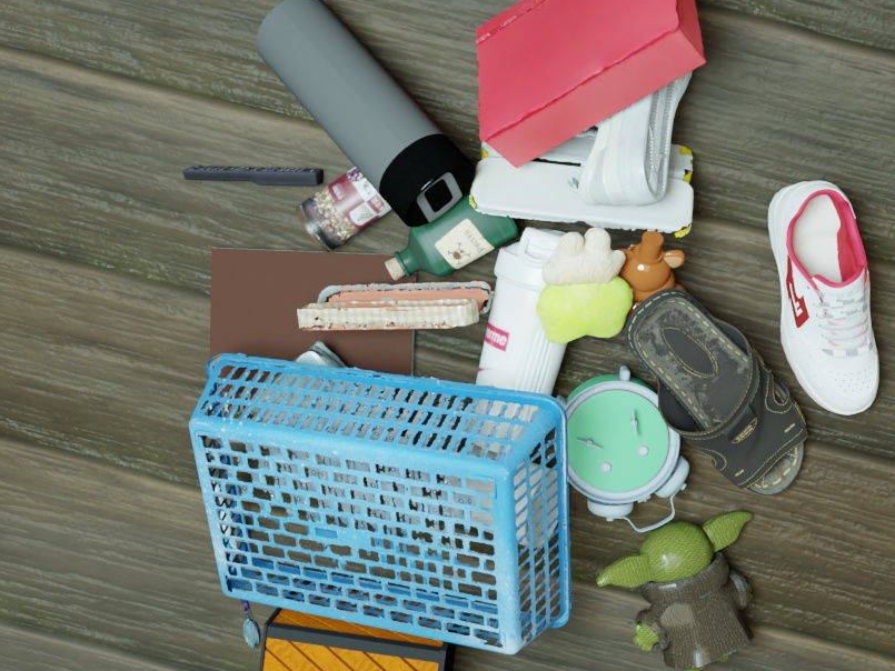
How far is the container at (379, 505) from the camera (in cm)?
94.9
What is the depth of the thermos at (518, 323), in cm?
100.5
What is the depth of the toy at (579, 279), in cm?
92.9
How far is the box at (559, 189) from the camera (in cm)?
98.0
